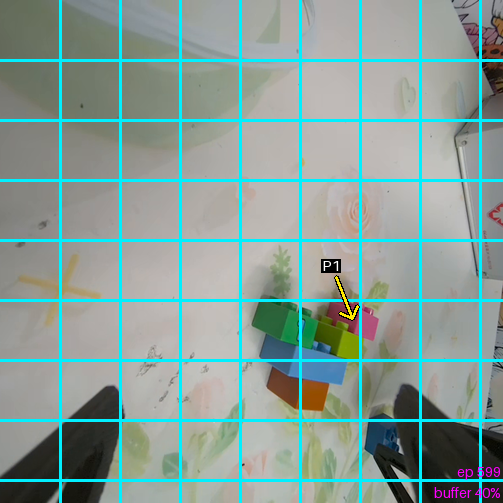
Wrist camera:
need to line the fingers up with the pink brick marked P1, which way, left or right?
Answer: Right
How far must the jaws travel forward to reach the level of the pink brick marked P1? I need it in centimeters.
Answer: Approximately 12.3 cm
